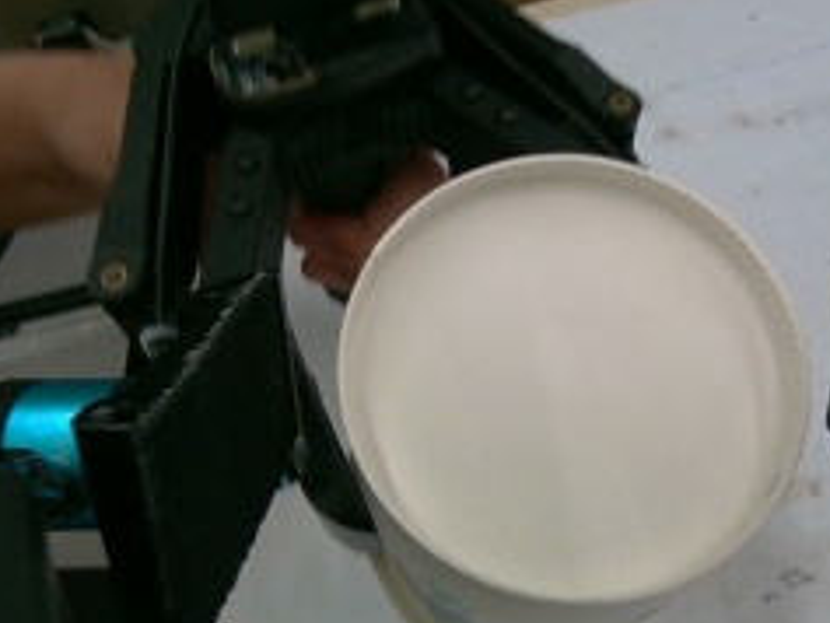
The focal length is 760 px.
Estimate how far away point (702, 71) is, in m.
0.428
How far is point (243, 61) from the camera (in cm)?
15.6
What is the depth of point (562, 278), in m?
0.089
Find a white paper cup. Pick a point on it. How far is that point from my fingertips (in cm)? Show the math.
Where the fingertips would meet: at (563, 414), depth ≈ 11.2 cm
White paper cup: at (572, 365), depth ≈ 8.5 cm
Forward = object depth - fingertip depth = 8.5 - 11.2 = -2.7 cm
Right of the fingertips ≈ -0.1 cm
Down from the fingertips ≈ -0.7 cm
Total distance = sqrt(forward^2 + right^2 + down^2) = sqrt((-2.7)^2 + (-0.1)^2 + (-0.7)^2) = 2.8 cm
